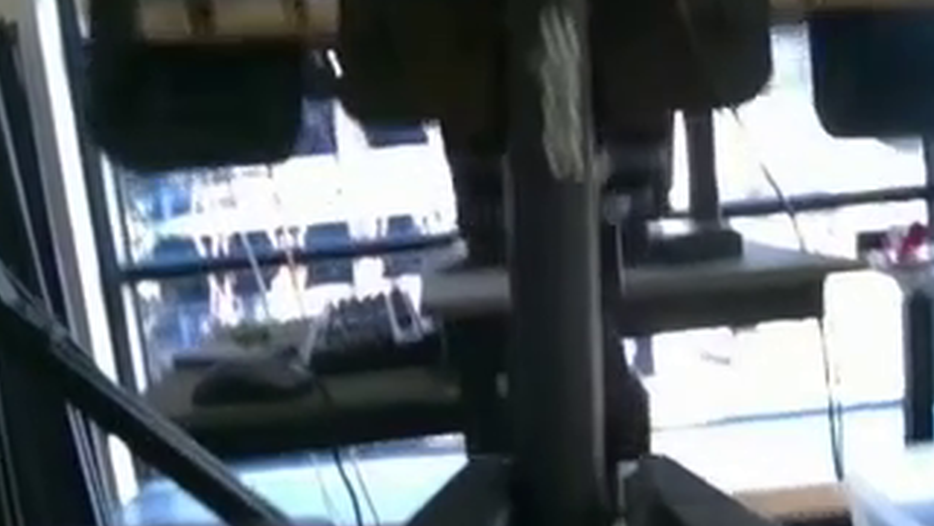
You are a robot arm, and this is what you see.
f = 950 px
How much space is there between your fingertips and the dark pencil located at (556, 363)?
roughly 1.7 cm
